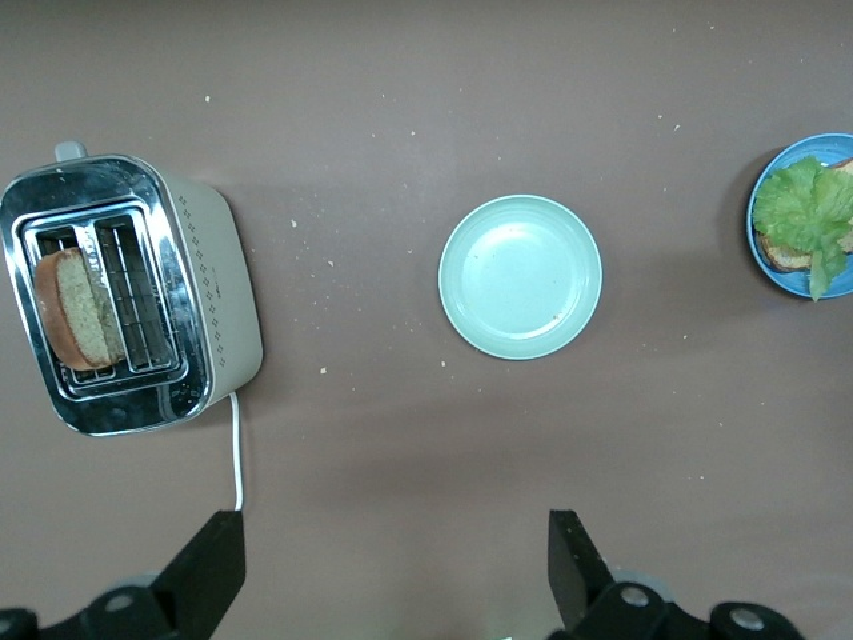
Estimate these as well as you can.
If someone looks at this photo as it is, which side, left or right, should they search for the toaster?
left

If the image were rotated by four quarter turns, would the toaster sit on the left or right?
left

